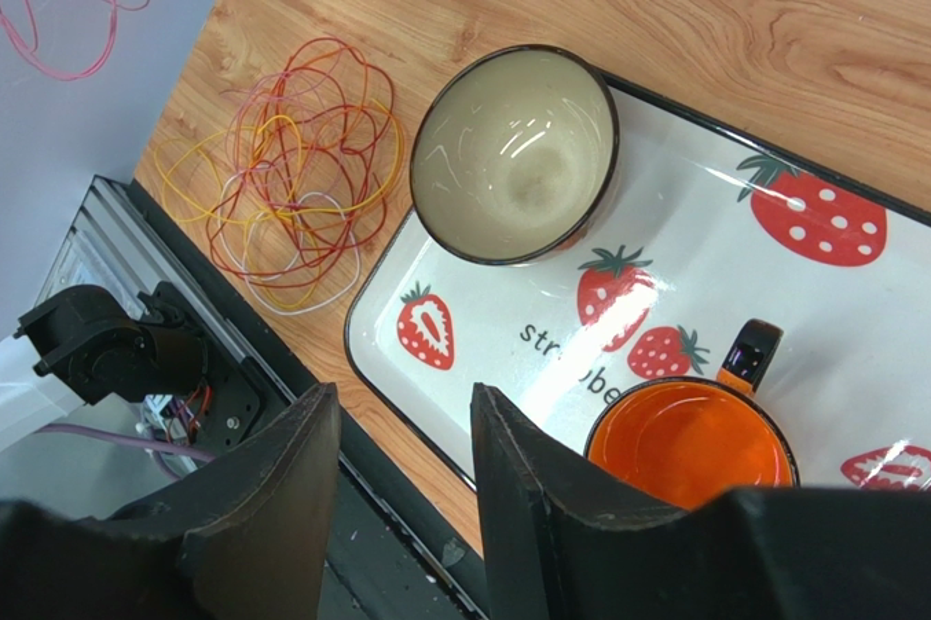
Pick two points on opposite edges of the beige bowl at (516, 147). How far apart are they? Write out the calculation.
Real size ≈ 12.8 cm
Edge pixels: (463, 258), (566, 52)
Size in pixels = √((566 − 463)² + (258 − 52)²) = 230 px
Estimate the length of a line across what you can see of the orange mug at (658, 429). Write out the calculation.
Real size ≈ 7.6 cm
Edge pixels: (585, 447), (758, 406)
Size in pixels = √((758 − 585)² + (447 − 406)²) = 178 px
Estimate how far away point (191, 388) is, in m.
0.55
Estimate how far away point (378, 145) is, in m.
0.48
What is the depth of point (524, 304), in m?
0.40
